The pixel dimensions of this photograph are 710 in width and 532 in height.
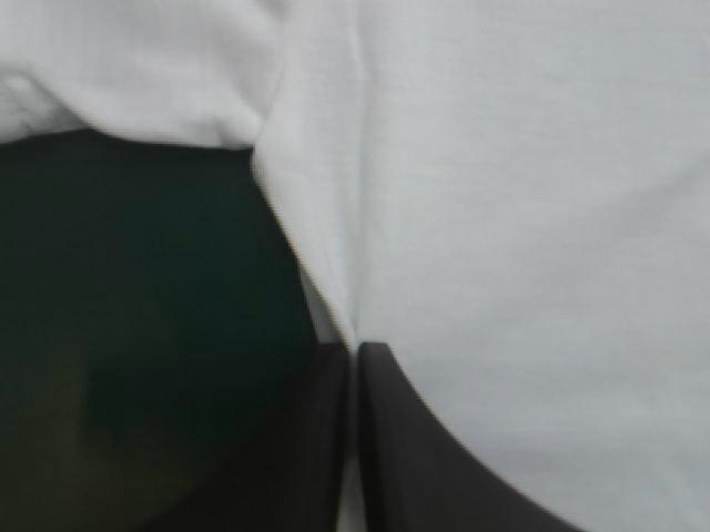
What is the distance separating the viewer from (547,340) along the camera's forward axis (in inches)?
5.34

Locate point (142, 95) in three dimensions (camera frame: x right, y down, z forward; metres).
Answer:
(-0.047, -0.032, 0.125)

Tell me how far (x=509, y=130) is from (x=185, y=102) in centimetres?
8.1

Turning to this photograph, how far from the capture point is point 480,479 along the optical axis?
2.73 inches

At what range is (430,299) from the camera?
0.132m

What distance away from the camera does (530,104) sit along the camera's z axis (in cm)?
14.6

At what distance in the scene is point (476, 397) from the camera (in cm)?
13.1

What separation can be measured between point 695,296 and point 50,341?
15.6 cm

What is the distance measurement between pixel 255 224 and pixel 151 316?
0.100 ft

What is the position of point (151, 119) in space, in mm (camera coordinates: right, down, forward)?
(-44, -27, 123)

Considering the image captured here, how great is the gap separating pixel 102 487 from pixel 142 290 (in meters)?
0.044

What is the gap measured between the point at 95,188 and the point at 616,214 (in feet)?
0.416

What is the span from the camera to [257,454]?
7.5 centimetres

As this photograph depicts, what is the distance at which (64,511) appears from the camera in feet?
0.399

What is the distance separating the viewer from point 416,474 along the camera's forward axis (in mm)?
70

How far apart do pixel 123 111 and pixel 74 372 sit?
0.059 meters

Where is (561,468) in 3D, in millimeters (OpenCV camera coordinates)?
(51, 55, 133)

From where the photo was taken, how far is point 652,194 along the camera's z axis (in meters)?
0.145
